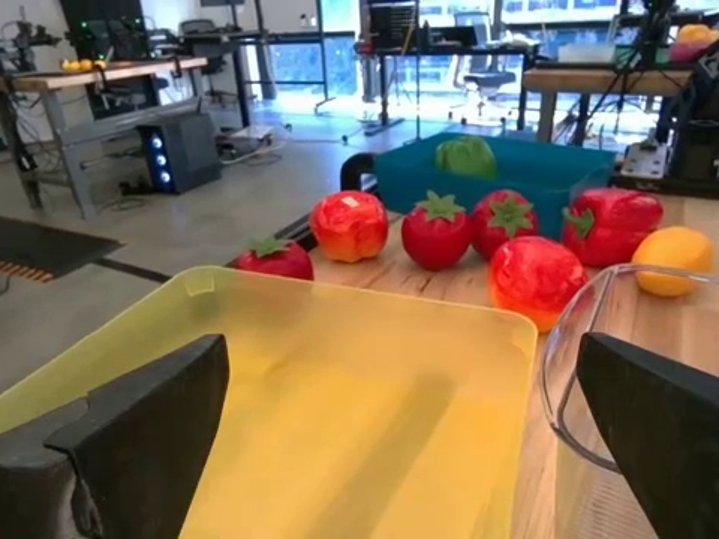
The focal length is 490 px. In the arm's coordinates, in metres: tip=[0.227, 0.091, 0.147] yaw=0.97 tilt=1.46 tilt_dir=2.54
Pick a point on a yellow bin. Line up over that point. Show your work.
Yellow bin: at (369, 442)
Going straight down, the gripper lands: below the image
Gap right in the image ≈ -0.009 m
Gap up in the image ≈ 0.130 m
Image right, in the arm's axes = (cos(yaw), sin(yaw)) = (cos(0.97), sin(0.97)) = (0.565, 0.825)
Image up, in the arm's axes = (-sin(yaw), cos(yaw)) = (-0.825, 0.565)
Move = gap right × image right + gap up × image up = -0.009 × (0.565, 0.825) + 0.130 × (-0.825, 0.565) = (-0.112, 0.066) m
Target = tip + move = (0.227, 0.091) + (-0.112, 0.066) = (0.115, 0.157) m
Distance to move = √((-0.112)² + 0.066²) = 0.130 m
Lined up to begin with (within 0.02 m)? 0.130 ≥ 0.02, so no
